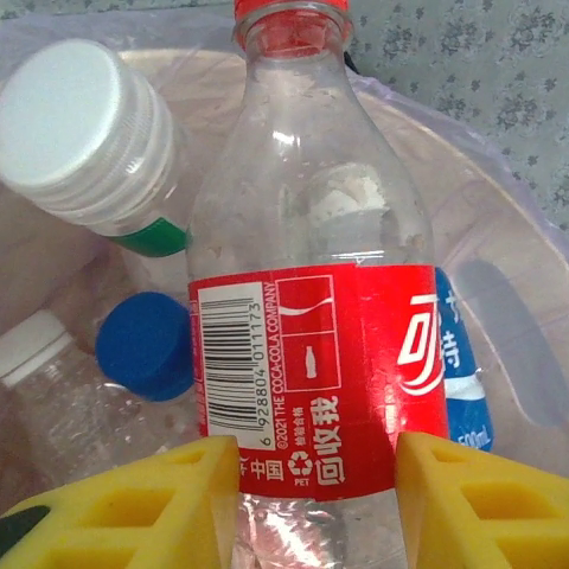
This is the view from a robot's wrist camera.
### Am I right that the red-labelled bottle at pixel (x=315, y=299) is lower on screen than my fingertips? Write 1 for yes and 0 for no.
0

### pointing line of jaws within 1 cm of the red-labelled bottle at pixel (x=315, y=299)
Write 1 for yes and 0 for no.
0

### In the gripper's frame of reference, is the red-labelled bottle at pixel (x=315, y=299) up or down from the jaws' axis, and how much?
29 mm up

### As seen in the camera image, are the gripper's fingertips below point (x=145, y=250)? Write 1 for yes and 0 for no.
1

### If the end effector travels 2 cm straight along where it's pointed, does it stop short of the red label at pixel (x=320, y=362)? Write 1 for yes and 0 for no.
0

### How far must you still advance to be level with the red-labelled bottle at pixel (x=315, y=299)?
approximately 13 mm

